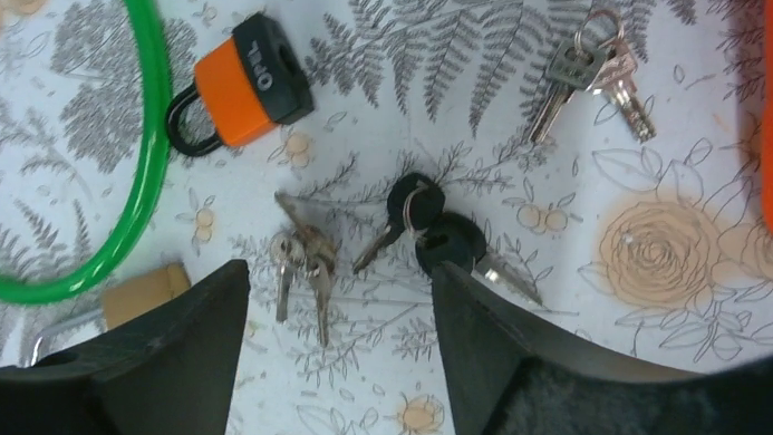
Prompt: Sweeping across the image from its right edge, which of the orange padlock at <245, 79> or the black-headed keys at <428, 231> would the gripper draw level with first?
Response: The black-headed keys.

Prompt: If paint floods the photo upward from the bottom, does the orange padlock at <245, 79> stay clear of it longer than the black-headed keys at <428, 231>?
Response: Yes.

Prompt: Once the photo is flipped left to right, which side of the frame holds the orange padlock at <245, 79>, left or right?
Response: Right.

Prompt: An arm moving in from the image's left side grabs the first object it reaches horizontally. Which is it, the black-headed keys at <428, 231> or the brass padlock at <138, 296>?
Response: The brass padlock.

